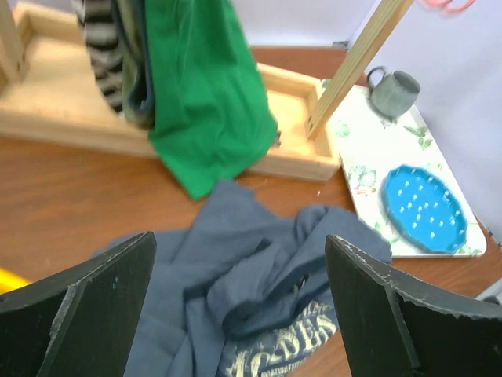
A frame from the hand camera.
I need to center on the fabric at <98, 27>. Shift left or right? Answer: left
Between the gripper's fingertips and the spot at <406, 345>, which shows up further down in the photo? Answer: the spot at <406, 345>
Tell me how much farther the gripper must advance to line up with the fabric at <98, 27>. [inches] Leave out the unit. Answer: 11.6
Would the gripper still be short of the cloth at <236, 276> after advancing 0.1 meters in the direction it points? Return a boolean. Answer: false
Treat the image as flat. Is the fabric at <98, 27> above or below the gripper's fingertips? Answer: above
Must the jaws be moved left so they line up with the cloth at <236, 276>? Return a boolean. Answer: true
